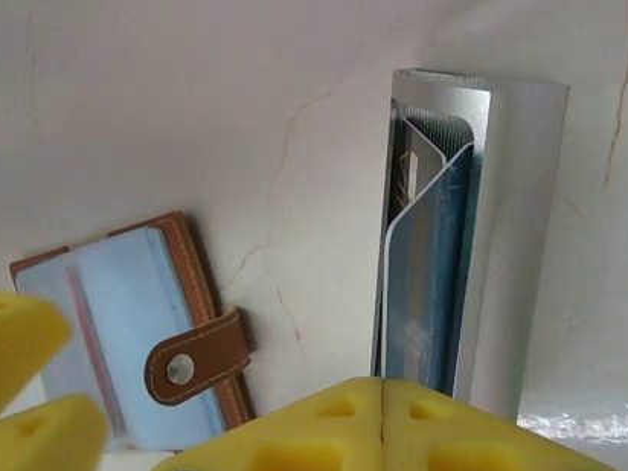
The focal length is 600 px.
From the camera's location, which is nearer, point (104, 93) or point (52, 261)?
point (104, 93)

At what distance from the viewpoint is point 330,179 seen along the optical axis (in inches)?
7.69

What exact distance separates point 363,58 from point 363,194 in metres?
0.042

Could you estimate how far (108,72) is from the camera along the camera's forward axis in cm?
25.9

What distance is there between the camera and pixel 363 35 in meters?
0.174

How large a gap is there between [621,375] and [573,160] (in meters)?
0.057

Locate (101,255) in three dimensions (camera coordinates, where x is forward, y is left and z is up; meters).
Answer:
(0.278, 0.094, -0.008)

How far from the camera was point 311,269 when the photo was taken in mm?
209

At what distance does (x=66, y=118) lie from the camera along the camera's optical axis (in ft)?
0.943

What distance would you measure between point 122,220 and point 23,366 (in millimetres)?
101

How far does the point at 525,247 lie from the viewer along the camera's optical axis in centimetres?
13.8

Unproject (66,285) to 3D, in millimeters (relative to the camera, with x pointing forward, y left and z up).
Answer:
(302, 118, -23)

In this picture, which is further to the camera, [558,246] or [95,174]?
[95,174]

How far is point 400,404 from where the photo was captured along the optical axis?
0.267 ft

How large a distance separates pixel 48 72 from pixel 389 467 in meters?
0.279

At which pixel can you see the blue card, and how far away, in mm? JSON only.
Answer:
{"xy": [424, 285], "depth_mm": 129}

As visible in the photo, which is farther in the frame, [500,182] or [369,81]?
[369,81]

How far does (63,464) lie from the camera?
0.145m
